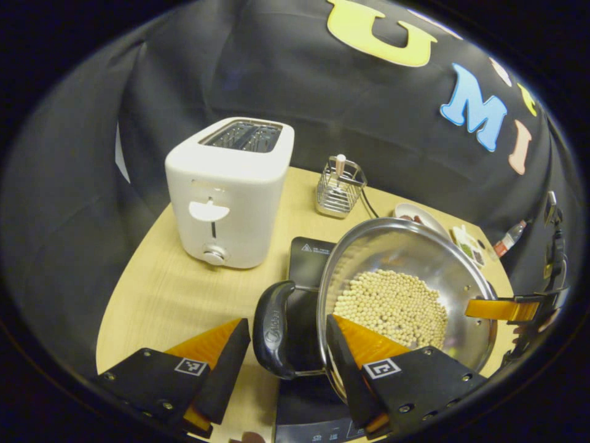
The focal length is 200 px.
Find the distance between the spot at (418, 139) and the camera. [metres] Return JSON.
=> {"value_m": 0.467}
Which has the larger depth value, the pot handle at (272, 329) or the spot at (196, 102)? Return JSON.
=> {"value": "spot at (196, 102)"}
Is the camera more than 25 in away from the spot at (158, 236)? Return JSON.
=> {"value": false}
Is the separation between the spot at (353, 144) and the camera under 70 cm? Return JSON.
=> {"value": true}
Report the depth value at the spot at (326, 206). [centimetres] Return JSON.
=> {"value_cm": 40.8}
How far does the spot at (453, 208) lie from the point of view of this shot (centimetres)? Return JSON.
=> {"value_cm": 63.8}
